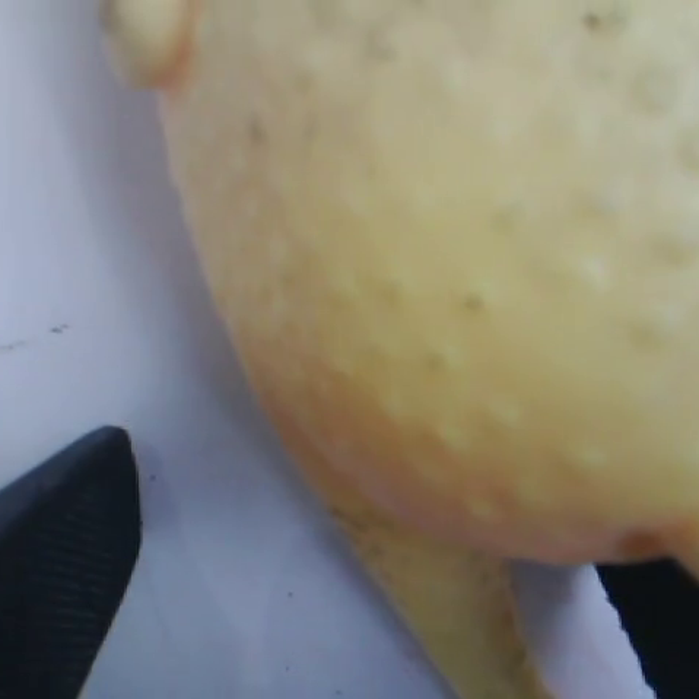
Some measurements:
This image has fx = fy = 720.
tool tip to the chicken @ (515,263): 3 in
